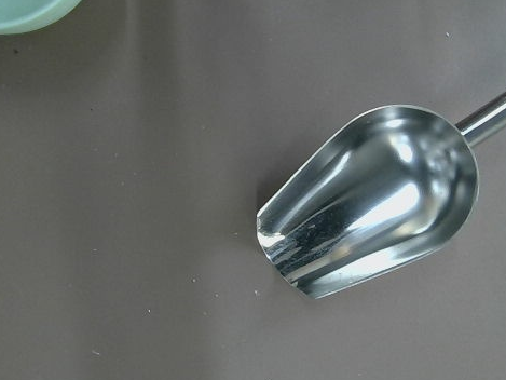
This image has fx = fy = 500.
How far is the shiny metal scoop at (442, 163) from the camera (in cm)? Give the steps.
True size ~ 7.9 cm
Edge pixels: (385, 105), (476, 197)
Size in pixels = sqrt((476 - 385)**2 + (197 - 105)**2) = 129 px
Depth = focal length * true size / size in pixels = 500 * 7.9 / 129 = 30.6 cm
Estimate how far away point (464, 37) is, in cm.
34.7
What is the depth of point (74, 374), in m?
0.345
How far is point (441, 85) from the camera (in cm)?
34.7
